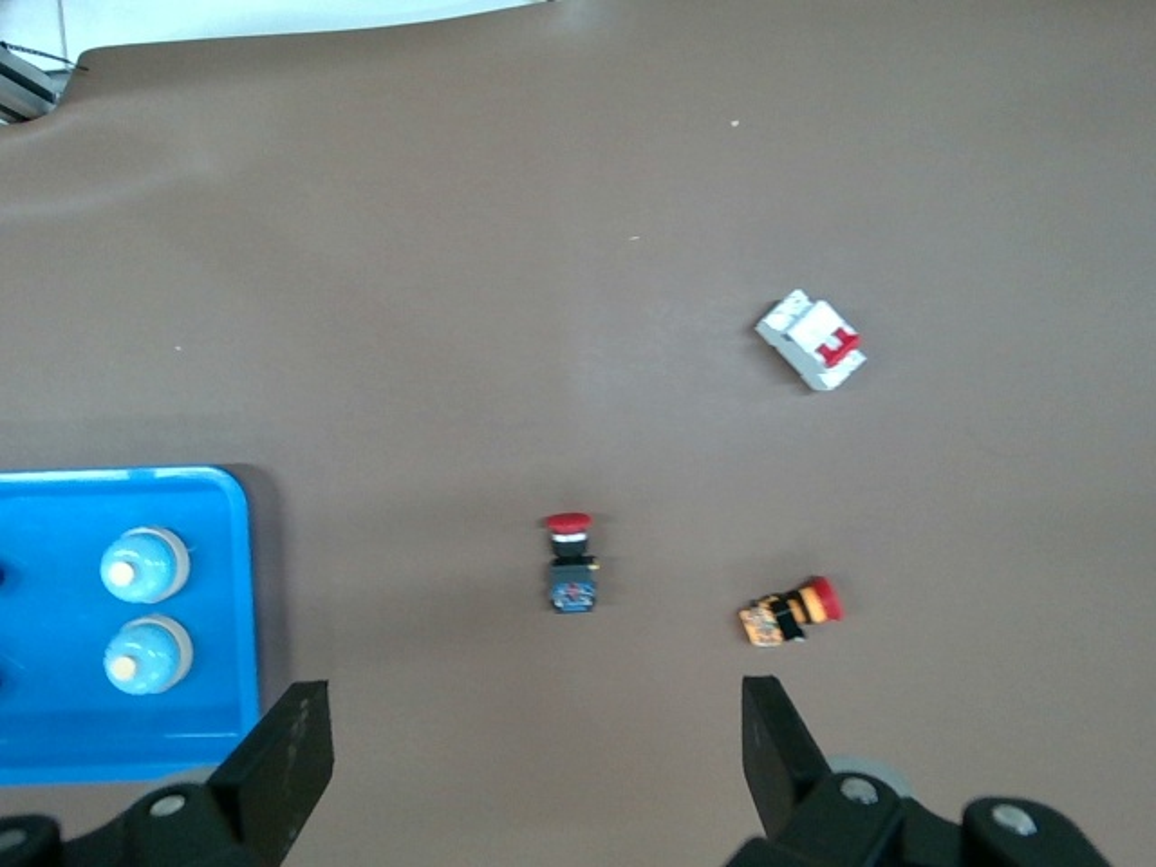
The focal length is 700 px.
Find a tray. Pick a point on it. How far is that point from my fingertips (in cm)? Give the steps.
Where the fingertips would meet: at (536, 690), depth ≈ 16.4 cm
Tray: at (69, 727), depth ≈ 61.3 cm
Forward = object depth − fingertip depth = 61.3 − 16.4 = 44.9 cm
Right of the fingertips ≈ -44.3 cm
Down from the fingertips ≈ 19.8 cm
Total distance = √(forward² + right² + down²) = √(44.9² + (-44.3)² + 19.8²) = 66.1 cm
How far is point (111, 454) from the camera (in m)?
0.607
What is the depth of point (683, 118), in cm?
58.6
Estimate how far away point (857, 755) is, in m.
0.595
